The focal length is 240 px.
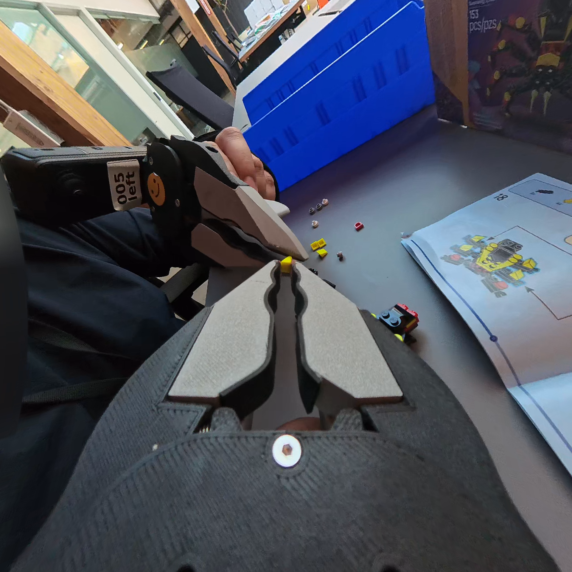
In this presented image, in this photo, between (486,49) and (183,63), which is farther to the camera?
(183,63)

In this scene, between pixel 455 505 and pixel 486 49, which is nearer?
pixel 455 505

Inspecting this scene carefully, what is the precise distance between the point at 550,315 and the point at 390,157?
23.4 cm

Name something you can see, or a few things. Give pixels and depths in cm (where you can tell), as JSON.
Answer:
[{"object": "blue bin", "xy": [340, 93], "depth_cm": 27.9}, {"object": "small yellow brick", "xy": [286, 264]}, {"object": "open instruction booklet", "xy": [495, 278], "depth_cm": 14.2}, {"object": "grey table", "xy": [402, 192], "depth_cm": 24.5}]

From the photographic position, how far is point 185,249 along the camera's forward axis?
0.691ft

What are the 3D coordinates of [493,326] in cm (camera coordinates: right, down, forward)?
(11.1, 2.2, 12.9)

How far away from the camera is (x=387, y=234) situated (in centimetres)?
22.7

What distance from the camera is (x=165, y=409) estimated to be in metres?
0.061

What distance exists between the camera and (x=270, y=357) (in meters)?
0.075

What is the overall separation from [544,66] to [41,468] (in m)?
0.465

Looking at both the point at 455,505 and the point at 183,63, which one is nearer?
the point at 455,505

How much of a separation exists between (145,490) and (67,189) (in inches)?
7.34

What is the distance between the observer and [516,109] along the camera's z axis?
0.187 metres

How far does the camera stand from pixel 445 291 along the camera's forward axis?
0.503 ft

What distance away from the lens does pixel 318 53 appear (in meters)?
0.396

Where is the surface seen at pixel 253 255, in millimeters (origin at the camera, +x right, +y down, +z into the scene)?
(-22, -21, 168)

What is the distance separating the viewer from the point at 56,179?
0.146 meters

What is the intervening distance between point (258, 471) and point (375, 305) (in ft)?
0.557
